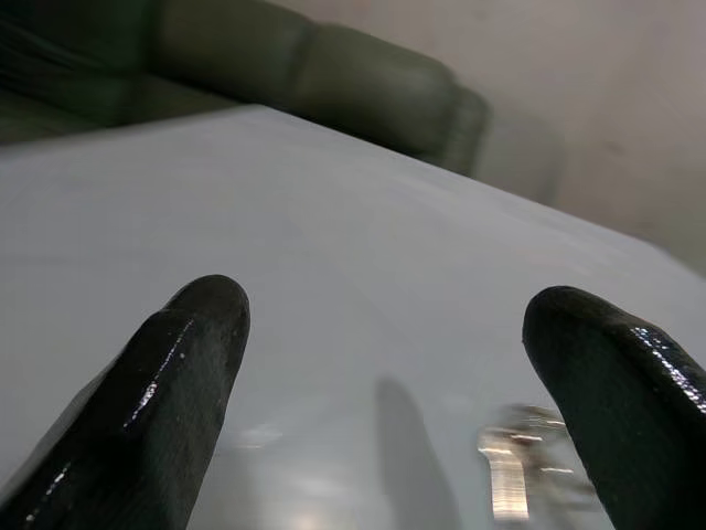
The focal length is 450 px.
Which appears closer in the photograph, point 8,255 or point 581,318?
point 581,318

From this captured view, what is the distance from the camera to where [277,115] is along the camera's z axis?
708 millimetres

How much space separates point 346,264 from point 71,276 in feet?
0.50

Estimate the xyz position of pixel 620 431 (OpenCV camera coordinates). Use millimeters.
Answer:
(41, 26, 70)

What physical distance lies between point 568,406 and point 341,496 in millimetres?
77

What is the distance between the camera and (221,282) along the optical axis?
0.320 feet

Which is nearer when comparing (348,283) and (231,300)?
(231,300)

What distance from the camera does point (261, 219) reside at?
303mm

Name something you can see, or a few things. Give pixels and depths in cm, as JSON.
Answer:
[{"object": "keys", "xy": [519, 465], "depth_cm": 16.7}]

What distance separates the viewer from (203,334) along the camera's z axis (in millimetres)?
75

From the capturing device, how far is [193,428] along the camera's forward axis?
71 millimetres

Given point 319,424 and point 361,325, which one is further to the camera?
point 361,325

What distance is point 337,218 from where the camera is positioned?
1.178 ft

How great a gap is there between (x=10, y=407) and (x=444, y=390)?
152 mm

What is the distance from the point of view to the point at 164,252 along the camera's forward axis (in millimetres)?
220

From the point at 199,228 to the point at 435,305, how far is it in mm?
147

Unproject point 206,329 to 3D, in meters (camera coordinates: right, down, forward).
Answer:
(-0.026, 0.011, 0.076)

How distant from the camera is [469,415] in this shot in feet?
0.60
